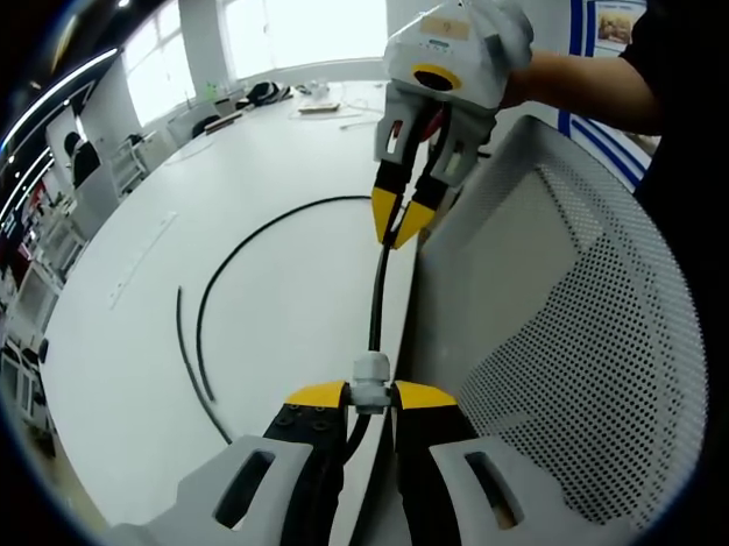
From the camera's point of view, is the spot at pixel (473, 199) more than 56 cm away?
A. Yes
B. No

B

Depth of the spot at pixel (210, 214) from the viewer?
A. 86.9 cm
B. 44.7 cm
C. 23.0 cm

B

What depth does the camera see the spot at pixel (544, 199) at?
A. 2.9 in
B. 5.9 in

B

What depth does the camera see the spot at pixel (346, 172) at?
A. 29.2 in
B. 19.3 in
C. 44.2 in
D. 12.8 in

B

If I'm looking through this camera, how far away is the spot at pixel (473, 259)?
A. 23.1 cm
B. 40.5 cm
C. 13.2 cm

A

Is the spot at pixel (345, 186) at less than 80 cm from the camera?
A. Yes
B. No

A

